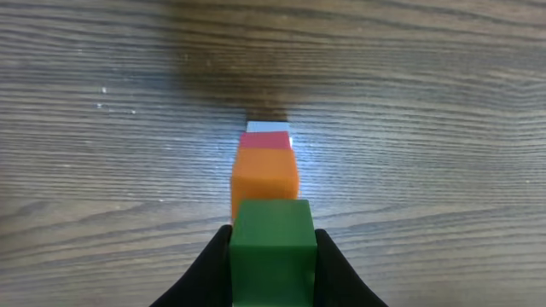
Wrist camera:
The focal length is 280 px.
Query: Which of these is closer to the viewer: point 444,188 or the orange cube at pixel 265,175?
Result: the orange cube at pixel 265,175
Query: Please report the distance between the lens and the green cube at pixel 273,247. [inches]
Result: 3.3 inches
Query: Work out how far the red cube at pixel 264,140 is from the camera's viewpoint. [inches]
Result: 5.4 inches
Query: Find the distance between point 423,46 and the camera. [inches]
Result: 6.2 inches
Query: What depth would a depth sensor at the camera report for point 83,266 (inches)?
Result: 8.7 inches
